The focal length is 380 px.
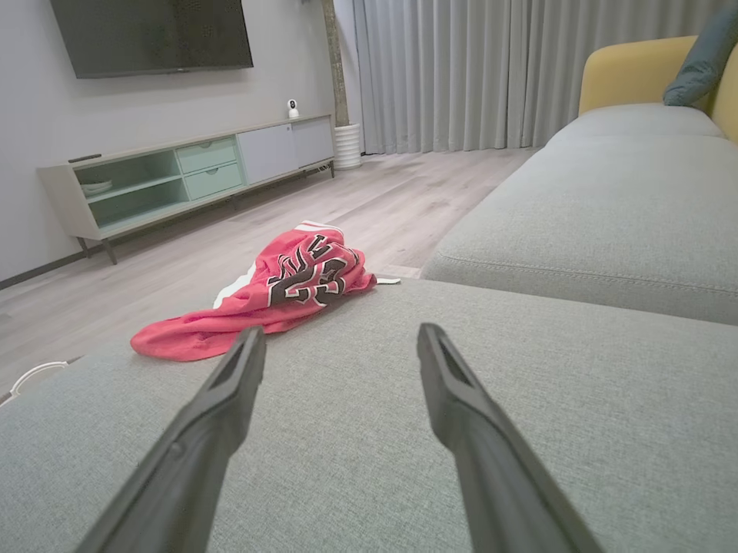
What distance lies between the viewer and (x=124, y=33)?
1.969 metres

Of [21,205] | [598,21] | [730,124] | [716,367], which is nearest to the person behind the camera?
[716,367]

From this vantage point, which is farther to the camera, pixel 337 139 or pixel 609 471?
pixel 337 139

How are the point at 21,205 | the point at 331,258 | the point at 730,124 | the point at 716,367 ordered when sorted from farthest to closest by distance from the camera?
the point at 21,205, the point at 730,124, the point at 331,258, the point at 716,367

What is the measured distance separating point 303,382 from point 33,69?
236.5 centimetres

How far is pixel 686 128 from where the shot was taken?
1380 millimetres

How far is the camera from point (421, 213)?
2037 mm

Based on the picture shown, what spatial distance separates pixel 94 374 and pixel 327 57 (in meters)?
3.786

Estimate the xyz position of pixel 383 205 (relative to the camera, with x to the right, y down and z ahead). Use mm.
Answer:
(80, -414, 2284)

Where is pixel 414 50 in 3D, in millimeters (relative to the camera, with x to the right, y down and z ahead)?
(413, -2080, 3677)

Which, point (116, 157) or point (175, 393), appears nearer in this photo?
point (175, 393)

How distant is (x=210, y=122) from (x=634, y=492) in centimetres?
291.9

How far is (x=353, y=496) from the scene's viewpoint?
0.668ft

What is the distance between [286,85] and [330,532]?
3.461 meters

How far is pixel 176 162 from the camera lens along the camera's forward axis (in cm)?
210.8

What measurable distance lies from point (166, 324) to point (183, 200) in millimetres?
2090

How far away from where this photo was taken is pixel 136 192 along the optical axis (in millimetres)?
2068

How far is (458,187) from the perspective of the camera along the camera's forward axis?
8.192ft

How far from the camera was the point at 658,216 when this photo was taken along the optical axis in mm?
591

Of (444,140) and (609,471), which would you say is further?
(444,140)

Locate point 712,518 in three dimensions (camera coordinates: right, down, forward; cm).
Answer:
(16.1, 11.3, 17.3)

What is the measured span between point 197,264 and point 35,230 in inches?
36.63

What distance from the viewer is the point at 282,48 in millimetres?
3044
